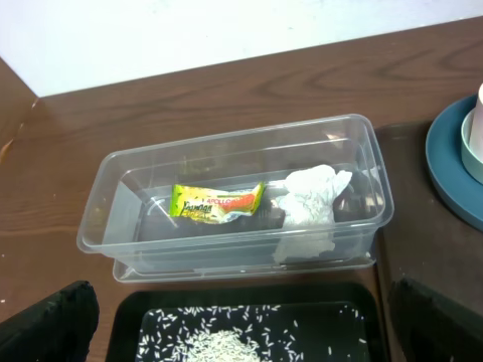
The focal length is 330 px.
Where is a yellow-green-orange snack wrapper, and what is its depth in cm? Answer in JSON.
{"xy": [212, 206], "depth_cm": 42.1}
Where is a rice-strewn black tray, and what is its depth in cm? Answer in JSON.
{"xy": [331, 310], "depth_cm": 34.0}
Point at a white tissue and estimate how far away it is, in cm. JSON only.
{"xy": [315, 185], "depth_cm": 39.0}
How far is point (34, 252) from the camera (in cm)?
48.8
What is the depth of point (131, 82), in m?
0.683
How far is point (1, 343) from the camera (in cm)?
6.1
